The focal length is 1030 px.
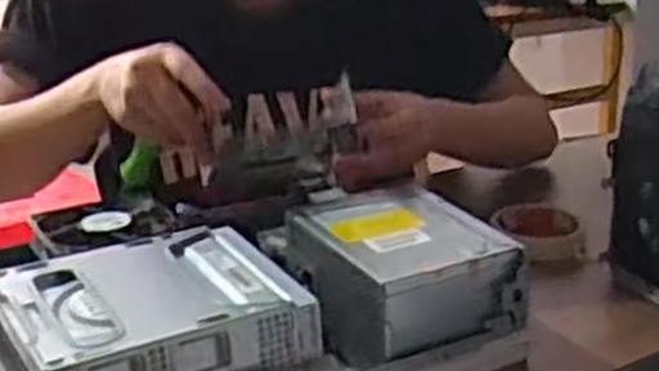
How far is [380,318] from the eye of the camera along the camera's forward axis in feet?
2.28

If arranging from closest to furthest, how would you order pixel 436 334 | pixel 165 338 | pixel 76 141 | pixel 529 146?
pixel 165 338 < pixel 436 334 < pixel 76 141 < pixel 529 146

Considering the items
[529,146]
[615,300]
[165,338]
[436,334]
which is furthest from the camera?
[529,146]

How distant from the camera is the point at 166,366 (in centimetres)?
62.4

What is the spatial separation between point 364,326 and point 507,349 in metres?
0.11

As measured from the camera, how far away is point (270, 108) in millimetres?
1129

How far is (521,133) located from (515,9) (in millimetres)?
1316

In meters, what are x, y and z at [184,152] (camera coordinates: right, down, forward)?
(-0.111, -0.025, 0.845)

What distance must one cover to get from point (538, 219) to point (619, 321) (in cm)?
21.8

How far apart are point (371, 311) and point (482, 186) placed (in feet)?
1.81

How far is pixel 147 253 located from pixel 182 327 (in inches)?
5.08

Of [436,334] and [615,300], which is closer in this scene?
[436,334]

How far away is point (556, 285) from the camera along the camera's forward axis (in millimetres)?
920

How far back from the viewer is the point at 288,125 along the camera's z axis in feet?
3.72

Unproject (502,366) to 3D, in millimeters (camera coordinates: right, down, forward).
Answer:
(123, 130, 727)

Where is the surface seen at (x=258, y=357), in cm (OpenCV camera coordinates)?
(-4.4, 10.7, 65.5)

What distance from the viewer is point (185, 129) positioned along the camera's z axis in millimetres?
844

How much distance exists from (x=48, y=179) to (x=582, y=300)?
502mm

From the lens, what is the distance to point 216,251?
751 mm

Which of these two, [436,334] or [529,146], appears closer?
[436,334]

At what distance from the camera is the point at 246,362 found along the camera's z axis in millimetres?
652

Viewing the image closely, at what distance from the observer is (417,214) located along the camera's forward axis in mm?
787
